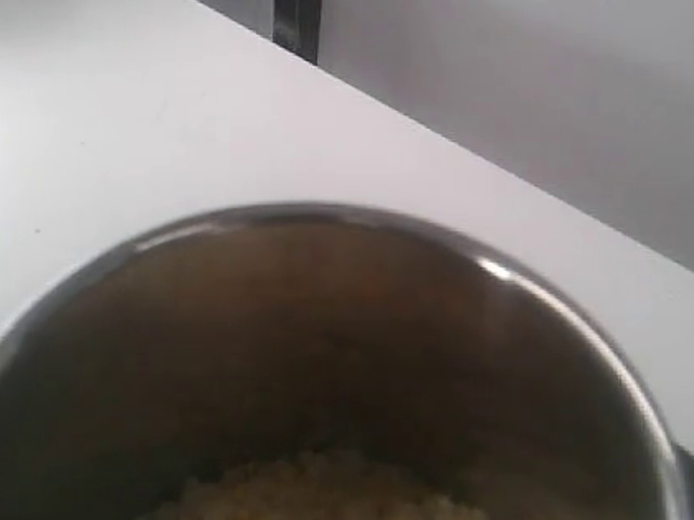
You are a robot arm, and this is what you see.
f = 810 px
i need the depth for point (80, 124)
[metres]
Roughly 0.658 meters.
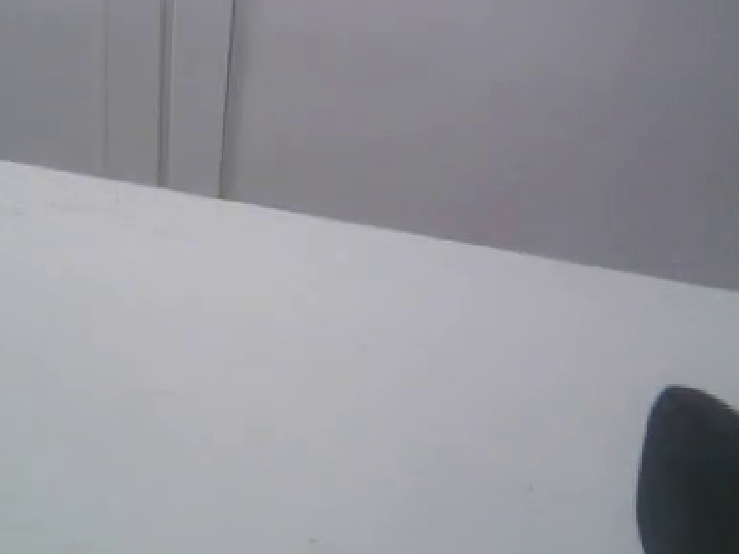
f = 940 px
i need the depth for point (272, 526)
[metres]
Roughly 0.304 meters.
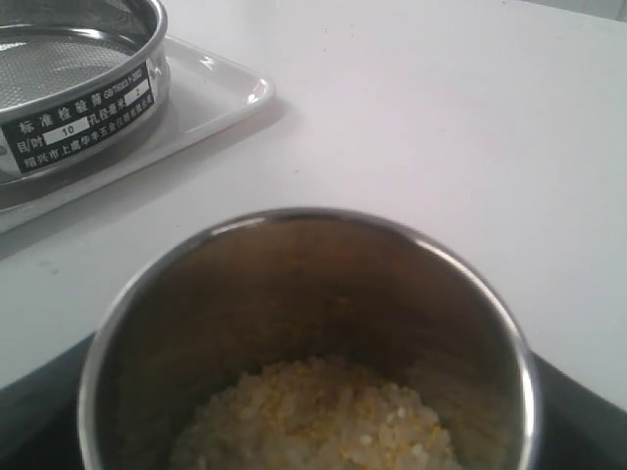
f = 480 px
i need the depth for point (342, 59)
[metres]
Roughly 0.371 meters.
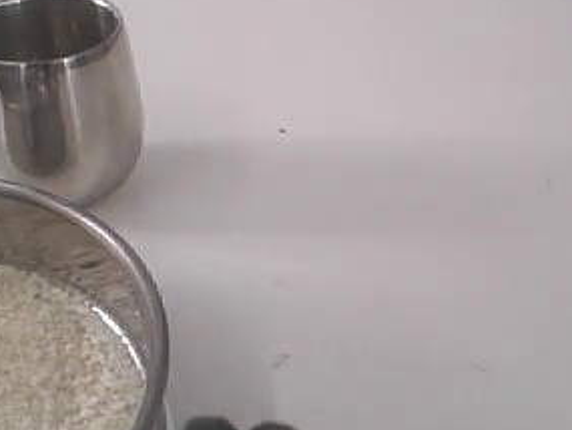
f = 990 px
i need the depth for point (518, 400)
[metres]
Roughly 0.340 meters.
